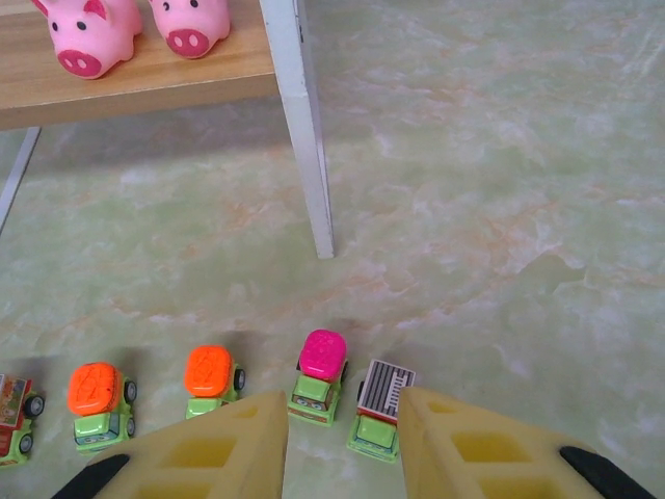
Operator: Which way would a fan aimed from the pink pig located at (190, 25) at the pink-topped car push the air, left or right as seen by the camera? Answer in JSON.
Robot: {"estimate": "right"}
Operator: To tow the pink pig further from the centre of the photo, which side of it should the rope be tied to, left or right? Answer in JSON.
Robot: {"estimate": "left"}
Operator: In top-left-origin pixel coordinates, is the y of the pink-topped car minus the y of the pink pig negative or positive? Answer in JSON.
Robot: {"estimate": "positive"}
